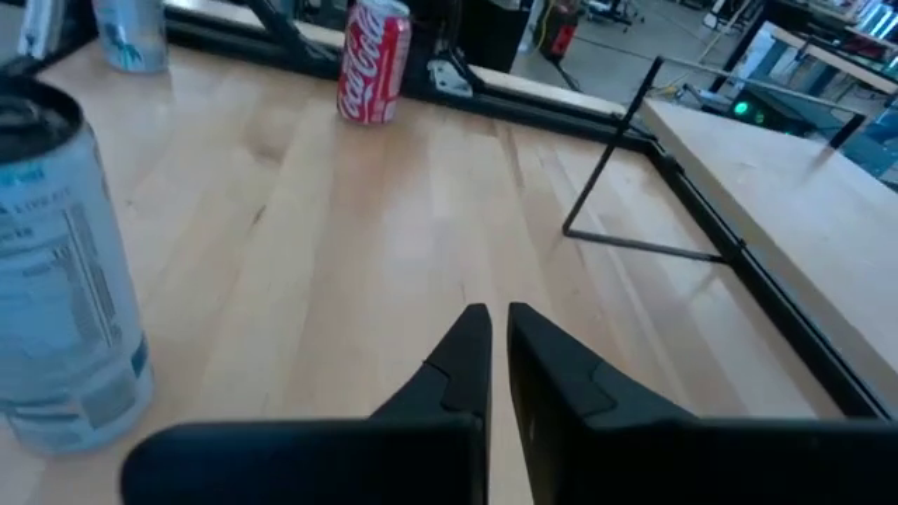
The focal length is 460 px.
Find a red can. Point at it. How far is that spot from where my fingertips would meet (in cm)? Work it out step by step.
Where the fingertips would meet: pixel (495, 331), depth ≈ 10.9 cm
Red can: pixel (379, 25), depth ≈ 44.9 cm
Ahead = object depth - fingertip depth = 44.9 - 10.9 = 34.0 cm
Right of the fingertips ≈ -8.1 cm
Down from the fingertips ≈ -24.4 cm
Total distance = sqrt(ahead^2 + right^2 + down^2) = sqrt(34.0^2 + (-8.1)^2 + (-24.4)^2) = 42.6 cm
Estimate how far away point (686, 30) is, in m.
4.34
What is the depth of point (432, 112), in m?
0.60
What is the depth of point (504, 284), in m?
0.38
